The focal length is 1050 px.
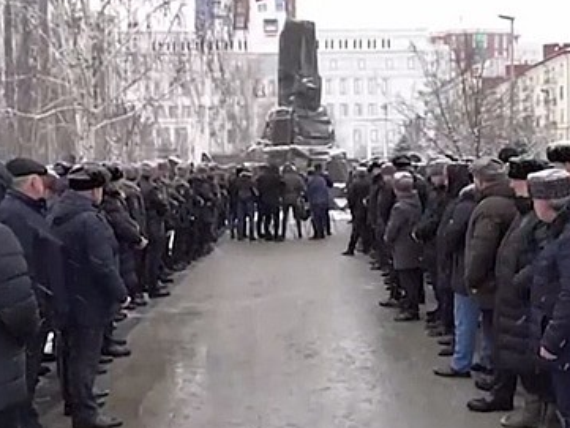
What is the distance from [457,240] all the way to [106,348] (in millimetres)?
3634

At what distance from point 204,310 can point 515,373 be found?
6267mm

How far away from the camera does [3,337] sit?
548cm

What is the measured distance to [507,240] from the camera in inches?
293

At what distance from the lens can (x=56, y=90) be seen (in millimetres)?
30143

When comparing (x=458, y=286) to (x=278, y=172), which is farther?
(x=278, y=172)

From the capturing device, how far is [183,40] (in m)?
35.5

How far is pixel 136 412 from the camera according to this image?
26.5ft

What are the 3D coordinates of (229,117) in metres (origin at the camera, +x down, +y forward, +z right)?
(-5.17, 56.27, -2.96)

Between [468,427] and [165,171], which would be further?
[165,171]

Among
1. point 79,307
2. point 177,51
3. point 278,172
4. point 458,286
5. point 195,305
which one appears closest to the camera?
point 79,307

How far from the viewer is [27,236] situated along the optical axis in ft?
22.5

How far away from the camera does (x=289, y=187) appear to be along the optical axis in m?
21.8

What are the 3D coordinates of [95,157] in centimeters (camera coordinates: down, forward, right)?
(-162, 3004, -538)

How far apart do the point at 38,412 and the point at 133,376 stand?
1573 mm

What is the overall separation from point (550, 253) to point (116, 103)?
1051 inches

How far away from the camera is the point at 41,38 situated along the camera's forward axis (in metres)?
28.8

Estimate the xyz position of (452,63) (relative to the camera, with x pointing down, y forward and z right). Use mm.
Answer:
(-6670, 46209, 7439)

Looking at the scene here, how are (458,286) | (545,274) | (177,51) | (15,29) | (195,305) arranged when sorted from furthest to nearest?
1. (177,51)
2. (15,29)
3. (195,305)
4. (458,286)
5. (545,274)

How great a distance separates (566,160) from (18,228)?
3822 mm

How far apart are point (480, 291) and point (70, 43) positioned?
22.8m

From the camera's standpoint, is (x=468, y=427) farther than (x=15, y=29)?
No

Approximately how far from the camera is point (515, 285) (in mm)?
7106
